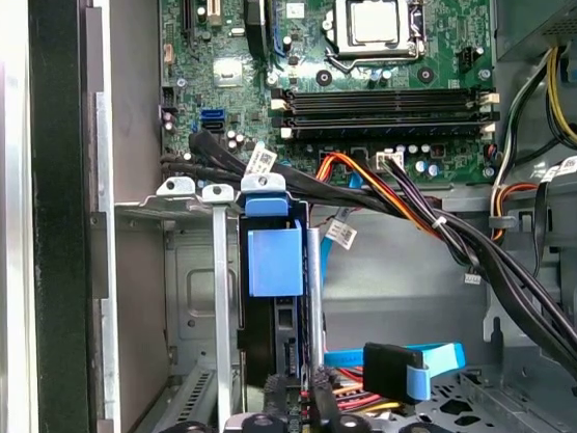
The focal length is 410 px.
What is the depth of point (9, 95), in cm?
32.3
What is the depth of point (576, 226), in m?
0.22
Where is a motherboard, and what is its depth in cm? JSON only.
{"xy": [364, 69], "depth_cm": 30.1}
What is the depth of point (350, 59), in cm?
30.1
